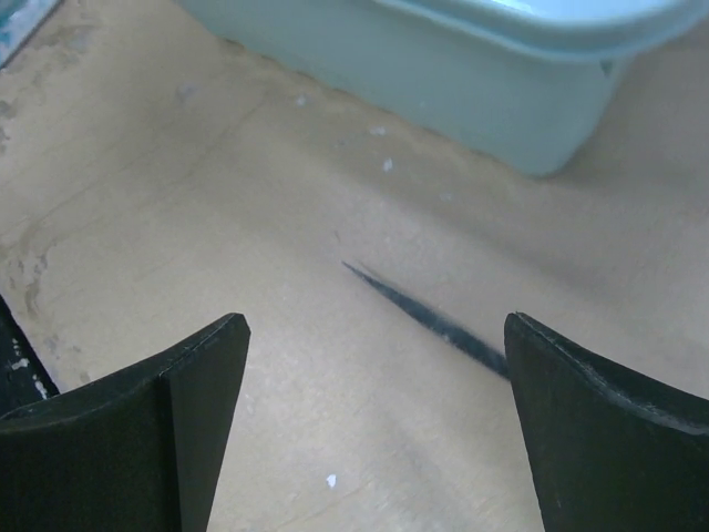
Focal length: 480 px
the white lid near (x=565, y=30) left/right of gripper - right
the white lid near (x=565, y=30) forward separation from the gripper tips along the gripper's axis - 4.2 centimetres
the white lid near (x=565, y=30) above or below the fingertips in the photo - above
